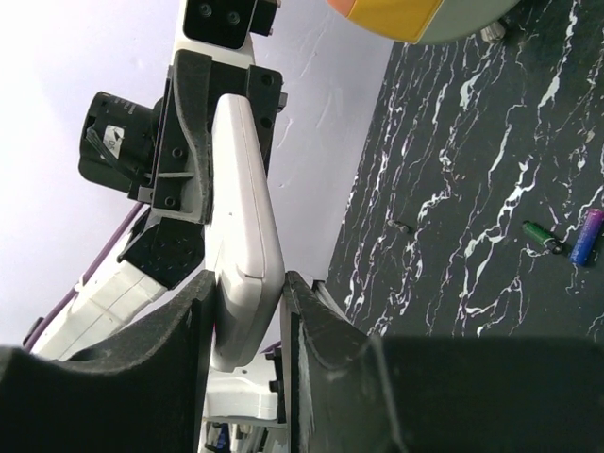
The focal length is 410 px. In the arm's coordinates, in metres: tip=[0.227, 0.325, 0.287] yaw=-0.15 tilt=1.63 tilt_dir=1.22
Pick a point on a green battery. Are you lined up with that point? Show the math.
Green battery: pixel (533, 230)
Going straight down, the gripper lands: right of the image
Gap right in the image ~ -0.031 m
Gap up in the image ~ 0.159 m
Image right, in the arm's axes = (cos(yaw), sin(yaw)) = (cos(-0.15), sin(-0.15)) = (0.989, -0.149)
Image up, in the arm's axes = (-sin(yaw), cos(yaw)) = (0.149, 0.989)
Move = gap right * image right + gap up * image up = -0.031 * (0.989, -0.149) + 0.159 * (0.149, 0.989) = (-0.007, 0.162) m
Target = tip + move = (0.227, 0.325) + (-0.007, 0.162) = (0.220, 0.487) m
Length of the move = sqrt((-0.007)**2 + 0.162**2) = 0.162 m
Lined up (within 0.02 m)? 0.162 >= 0.02, so no
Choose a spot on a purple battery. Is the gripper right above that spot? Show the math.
Purple battery: pixel (594, 221)
Going straight down, the gripper lands: right of the image
Gap right in the image ~ 0.005 m (measured in the arm's xy plane; from this camera angle, the point appears left of the landing spot)
Gap up in the image ~ 0.127 m
Image right, in the arm's axes = (cos(yaw), sin(yaw)) = (cos(-0.15), sin(-0.15)) = (0.989, -0.149)
Image up, in the arm's axes = (-sin(yaw), cos(yaw)) = (0.149, 0.989)
Move = gap right * image right + gap up * image up = 0.005 * (0.989, -0.149) + 0.127 * (0.149, 0.989) = (0.024, 0.125) m
Target = tip + move = (0.227, 0.325) + (0.024, 0.125) = (0.251, 0.450) m
Length of the move = sqrt(0.024**2 + 0.125**2) = 0.127 m
Lined up (within 0.02 m)? 0.127 >= 0.02, so no
